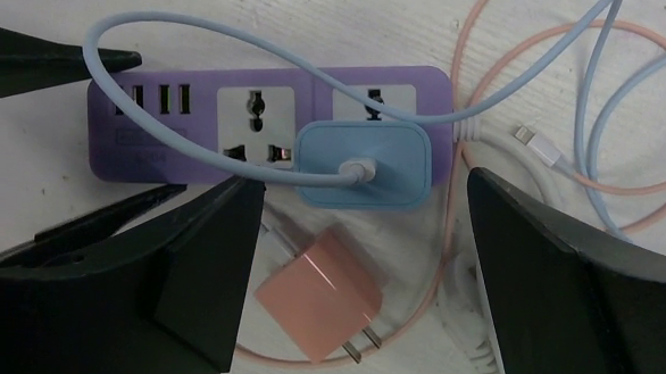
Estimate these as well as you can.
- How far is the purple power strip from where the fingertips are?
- 11.0 centimetres
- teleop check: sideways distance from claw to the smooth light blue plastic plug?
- right: 1.1 centimetres
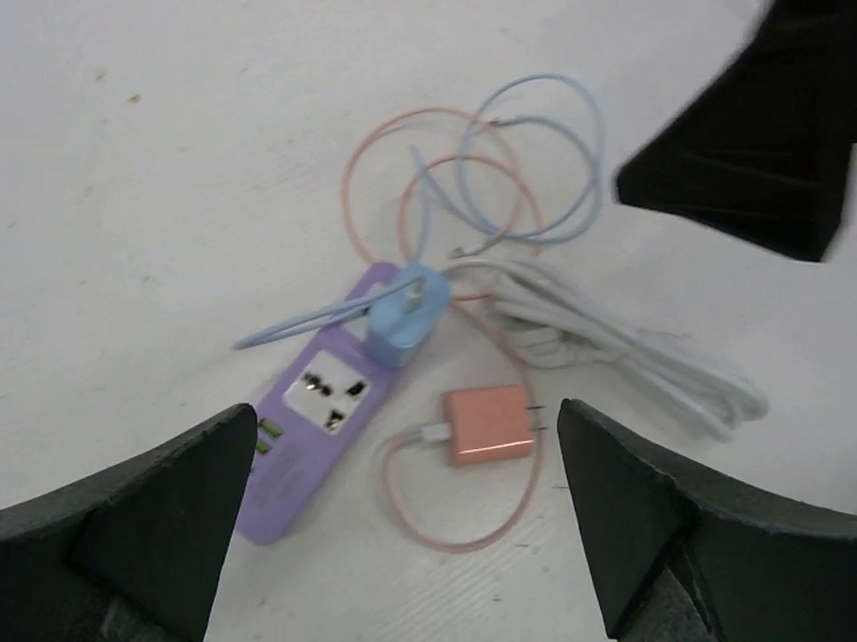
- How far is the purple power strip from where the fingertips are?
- 13.2 centimetres
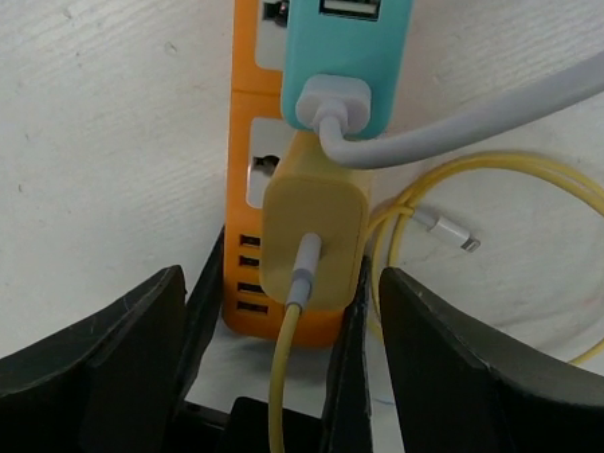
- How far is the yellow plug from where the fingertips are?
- 2.8 centimetres
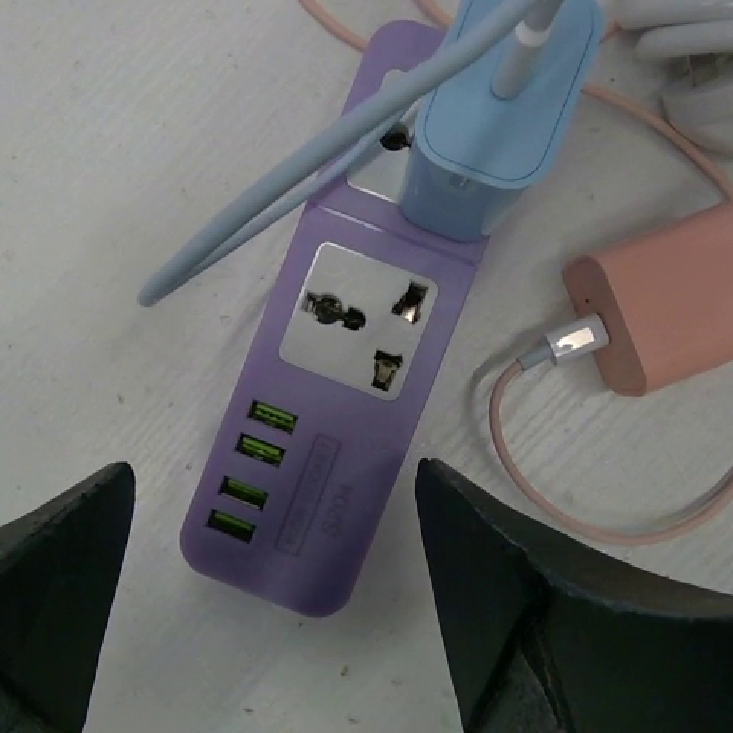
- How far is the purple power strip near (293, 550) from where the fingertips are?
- 2.4 centimetres
